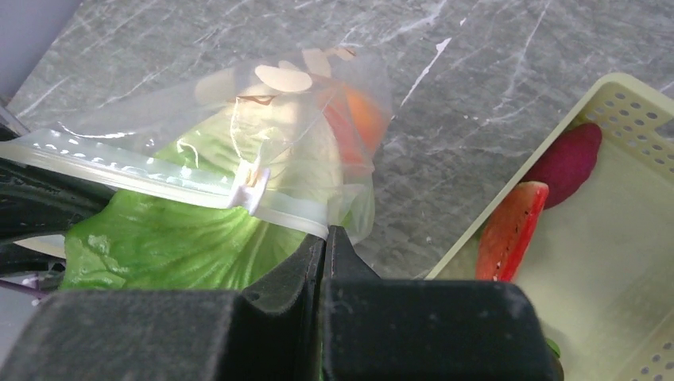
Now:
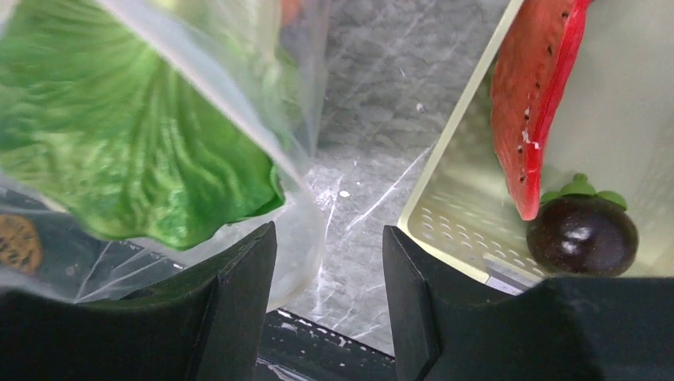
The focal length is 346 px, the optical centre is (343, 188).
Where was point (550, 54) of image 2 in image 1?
[516, 232]
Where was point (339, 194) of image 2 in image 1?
hidden
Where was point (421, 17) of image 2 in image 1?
[443, 182]
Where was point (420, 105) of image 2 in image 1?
[429, 238]
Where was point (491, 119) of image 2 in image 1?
[476, 262]
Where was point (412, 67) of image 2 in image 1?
[429, 211]
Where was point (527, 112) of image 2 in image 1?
[499, 264]
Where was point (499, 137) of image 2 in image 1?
[479, 277]
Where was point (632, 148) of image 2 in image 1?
[572, 314]
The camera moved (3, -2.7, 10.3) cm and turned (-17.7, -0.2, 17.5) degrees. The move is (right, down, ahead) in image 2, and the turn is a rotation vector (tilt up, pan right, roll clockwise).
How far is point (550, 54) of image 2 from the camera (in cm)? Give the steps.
In image 1: (516, 232)
Lens distortion: small
Without the rotation = (516, 232) rotated by (17.7, 0.2, -17.5) degrees = (512, 69)
Disparity in x = 512 - 550 = -38 px
Pixels from centre = 512 - 343 = 169 px
Depth = (focal length * move right - pixels from centre * move ahead) / disparity = (346 * 3 - 169 * 10.3) / (-38) = (1038 - 1740.7) / (-38) = -702.7 / (-38) = 18.5 cm
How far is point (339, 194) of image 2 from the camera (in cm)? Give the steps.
In image 1: hidden, so can't triangulate
Depth by eye ≈ 30.2 cm
